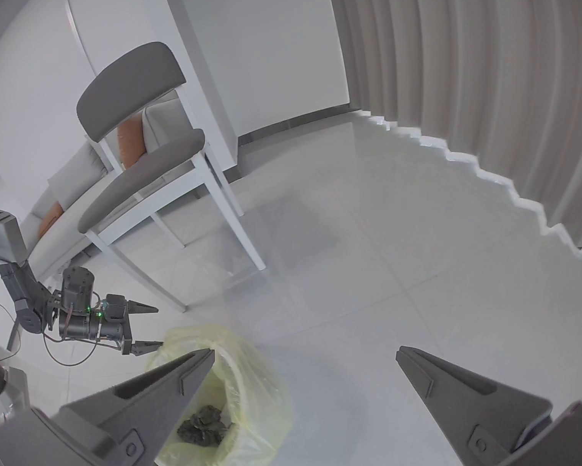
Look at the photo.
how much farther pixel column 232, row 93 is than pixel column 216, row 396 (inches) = 46.6
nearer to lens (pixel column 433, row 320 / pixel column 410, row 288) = pixel column 433, row 320
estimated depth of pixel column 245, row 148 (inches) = 68.3
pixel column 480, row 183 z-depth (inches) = 26.2
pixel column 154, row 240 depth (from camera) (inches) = 42.1
